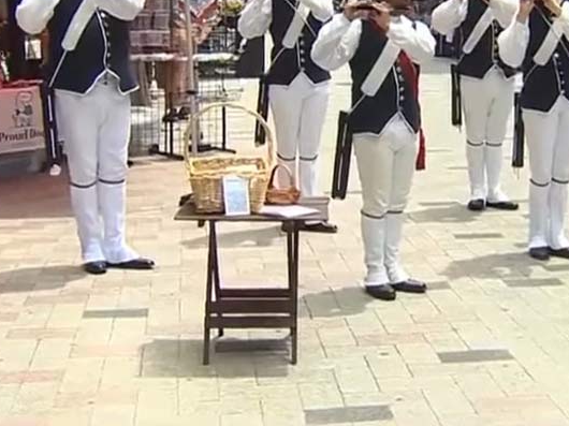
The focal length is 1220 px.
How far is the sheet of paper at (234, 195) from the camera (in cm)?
566.4
